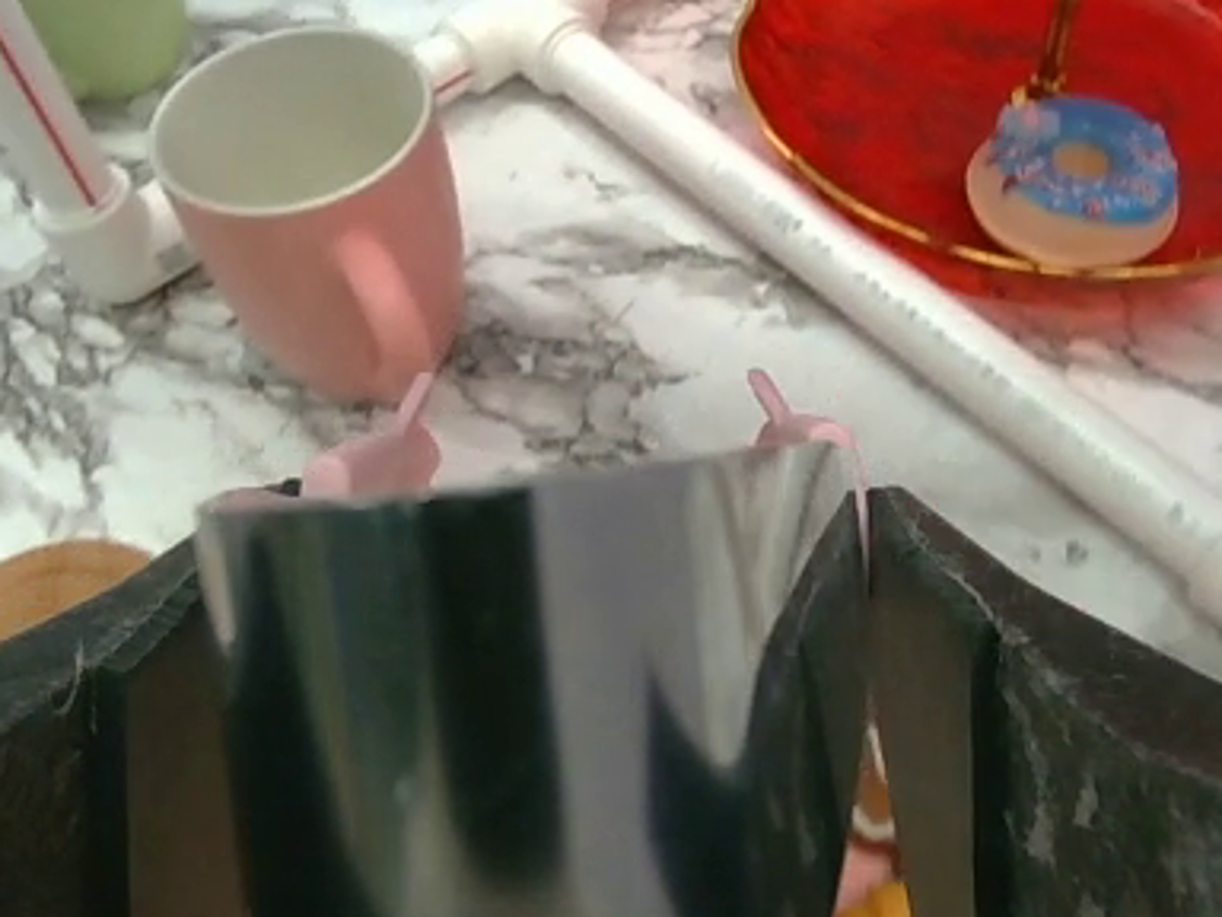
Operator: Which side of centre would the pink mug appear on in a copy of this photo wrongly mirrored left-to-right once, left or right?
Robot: Right
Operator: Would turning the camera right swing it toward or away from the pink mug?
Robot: Away from
